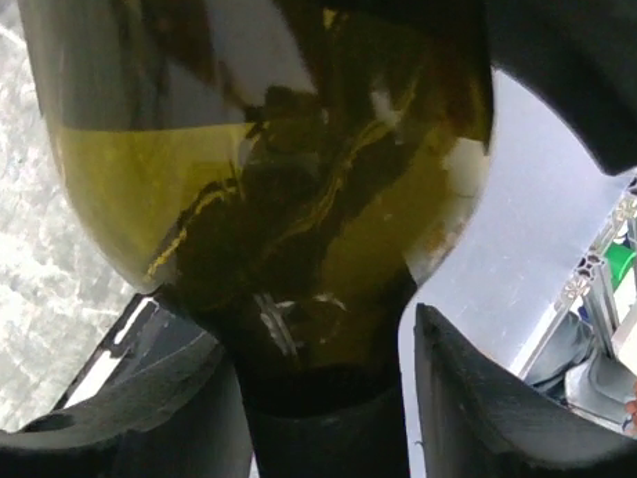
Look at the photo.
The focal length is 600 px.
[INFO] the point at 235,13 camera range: 7.3 cm
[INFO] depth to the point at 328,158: 8.1 cm
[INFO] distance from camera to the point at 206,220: 8.5 cm
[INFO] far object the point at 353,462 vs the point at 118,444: the point at 353,462
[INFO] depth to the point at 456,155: 9.1 cm
